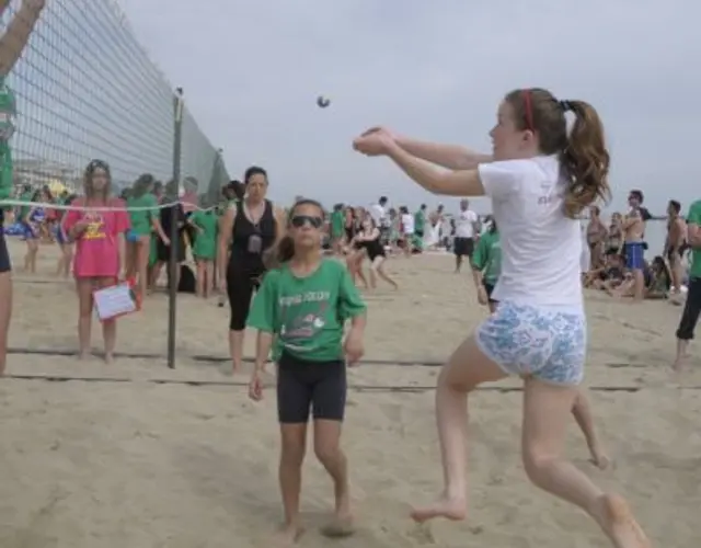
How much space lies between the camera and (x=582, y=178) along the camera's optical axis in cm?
306

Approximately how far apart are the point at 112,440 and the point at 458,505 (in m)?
2.65

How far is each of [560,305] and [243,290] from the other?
14.1 feet

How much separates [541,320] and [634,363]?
589 centimetres

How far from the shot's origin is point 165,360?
7828 mm

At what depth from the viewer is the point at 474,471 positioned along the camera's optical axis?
4.91m

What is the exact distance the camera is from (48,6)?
5688 millimetres

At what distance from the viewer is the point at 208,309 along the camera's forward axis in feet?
37.9

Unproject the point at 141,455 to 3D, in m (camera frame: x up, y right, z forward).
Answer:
(-0.94, -1.09, 5.00)

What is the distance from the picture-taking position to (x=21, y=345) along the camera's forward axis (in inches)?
329

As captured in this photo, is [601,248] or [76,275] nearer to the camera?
[76,275]

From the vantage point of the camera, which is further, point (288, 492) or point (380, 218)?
point (380, 218)

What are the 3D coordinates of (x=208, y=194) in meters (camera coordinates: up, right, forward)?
(1.22, -2.18, 14.74)

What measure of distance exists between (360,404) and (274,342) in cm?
242

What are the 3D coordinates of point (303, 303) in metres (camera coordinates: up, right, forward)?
(-0.12, -0.19, 3.87)

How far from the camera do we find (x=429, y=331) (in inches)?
406

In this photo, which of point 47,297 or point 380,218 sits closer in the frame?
point 47,297

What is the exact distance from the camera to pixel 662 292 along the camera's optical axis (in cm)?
1570

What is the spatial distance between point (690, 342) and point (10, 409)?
23.4 feet

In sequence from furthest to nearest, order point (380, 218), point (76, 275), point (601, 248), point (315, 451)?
point (380, 218) → point (601, 248) → point (76, 275) → point (315, 451)

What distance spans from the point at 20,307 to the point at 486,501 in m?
7.97

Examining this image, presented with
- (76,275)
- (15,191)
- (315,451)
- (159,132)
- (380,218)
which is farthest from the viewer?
(380,218)

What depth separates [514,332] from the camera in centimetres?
308
